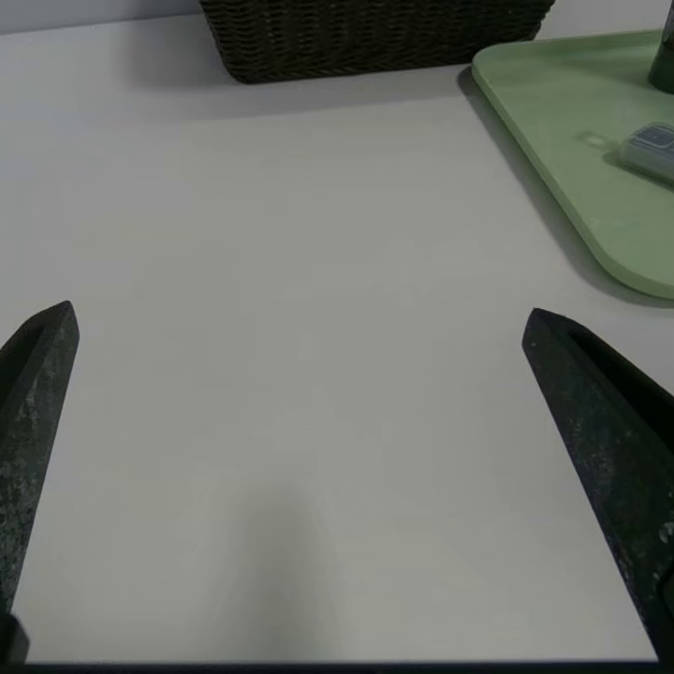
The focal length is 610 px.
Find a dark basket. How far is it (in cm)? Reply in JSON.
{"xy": [284, 38], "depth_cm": 42.4}
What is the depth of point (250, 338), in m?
0.285
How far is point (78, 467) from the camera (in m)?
0.244
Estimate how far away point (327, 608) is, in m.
0.199
